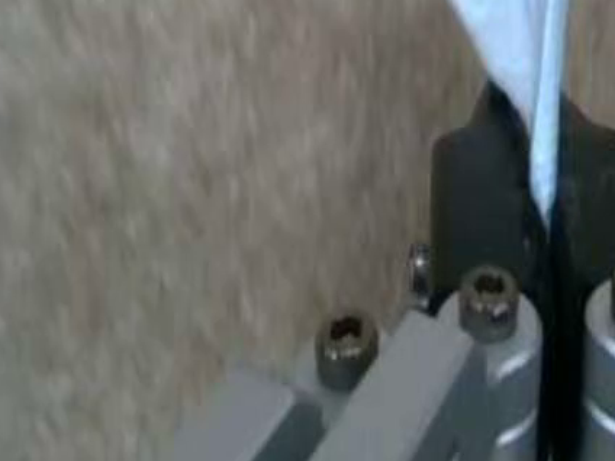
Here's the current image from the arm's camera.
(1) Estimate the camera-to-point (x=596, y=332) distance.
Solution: Looks like 8.4 cm.
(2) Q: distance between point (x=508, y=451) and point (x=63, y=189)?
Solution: Around 9.6 cm, point to point.
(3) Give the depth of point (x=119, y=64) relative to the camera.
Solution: It's about 14.5 cm away.
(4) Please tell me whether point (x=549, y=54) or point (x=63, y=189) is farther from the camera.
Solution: Point (x=63, y=189) is more distant.
